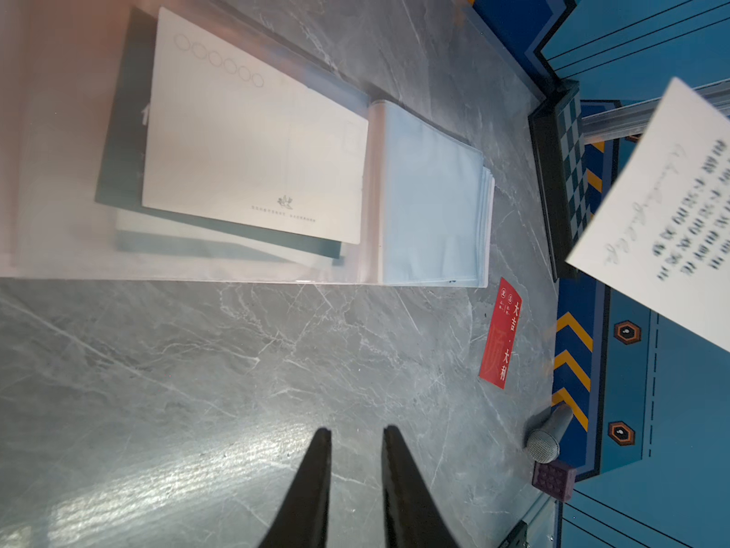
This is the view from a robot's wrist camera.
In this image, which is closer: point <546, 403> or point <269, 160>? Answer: Point <269, 160>
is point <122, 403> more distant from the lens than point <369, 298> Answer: No
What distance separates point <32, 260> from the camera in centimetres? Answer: 14 cm
